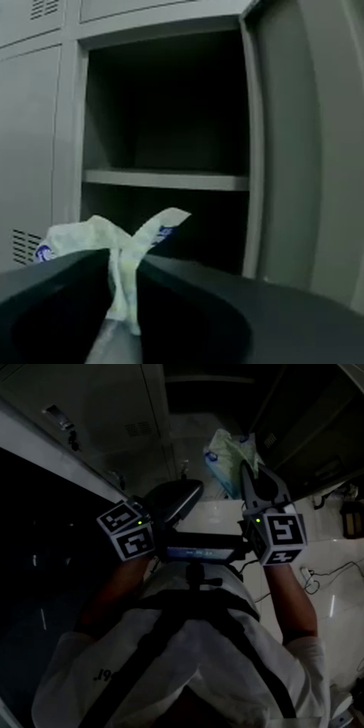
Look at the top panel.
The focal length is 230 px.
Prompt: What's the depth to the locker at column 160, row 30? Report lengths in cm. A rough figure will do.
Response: approximately 28 centimeters

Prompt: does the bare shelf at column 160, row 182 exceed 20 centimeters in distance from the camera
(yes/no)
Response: yes

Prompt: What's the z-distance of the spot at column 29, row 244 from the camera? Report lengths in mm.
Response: approximately 324 millimeters

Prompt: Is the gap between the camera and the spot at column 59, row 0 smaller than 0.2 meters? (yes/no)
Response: no

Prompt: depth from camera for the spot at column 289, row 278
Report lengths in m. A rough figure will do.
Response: approximately 0.23 meters

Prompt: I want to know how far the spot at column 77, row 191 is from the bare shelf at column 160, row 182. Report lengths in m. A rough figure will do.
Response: approximately 0.13 meters

